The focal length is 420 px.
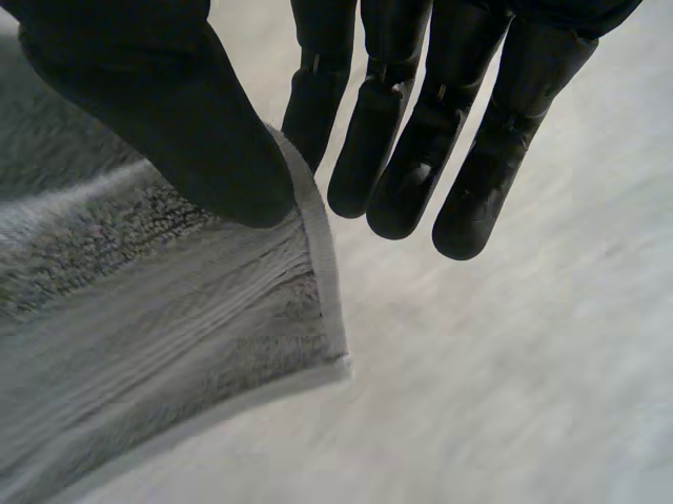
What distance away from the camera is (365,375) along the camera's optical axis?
0.527 m

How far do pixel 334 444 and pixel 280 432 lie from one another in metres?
0.069

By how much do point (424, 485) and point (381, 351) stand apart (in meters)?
0.164

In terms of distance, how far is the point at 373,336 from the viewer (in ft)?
1.777

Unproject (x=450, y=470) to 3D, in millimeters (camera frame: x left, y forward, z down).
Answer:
(-142, 496, 269)

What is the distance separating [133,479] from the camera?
48.5 centimetres

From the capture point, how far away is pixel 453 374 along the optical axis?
529 millimetres

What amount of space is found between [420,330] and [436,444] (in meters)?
0.140

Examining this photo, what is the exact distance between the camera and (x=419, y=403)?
1.700ft

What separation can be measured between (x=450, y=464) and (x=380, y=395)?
0.116m

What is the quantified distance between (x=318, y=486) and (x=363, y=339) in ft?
0.596

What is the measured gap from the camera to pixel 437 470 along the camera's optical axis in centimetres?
49.6

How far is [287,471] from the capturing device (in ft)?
1.617

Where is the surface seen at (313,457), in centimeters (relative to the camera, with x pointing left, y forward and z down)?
(2.3, 49.8, 25.3)

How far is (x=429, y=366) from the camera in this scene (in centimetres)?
53.2

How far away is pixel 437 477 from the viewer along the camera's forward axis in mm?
494

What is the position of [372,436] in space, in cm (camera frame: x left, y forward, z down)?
(-4.9, 50.6, 23.1)
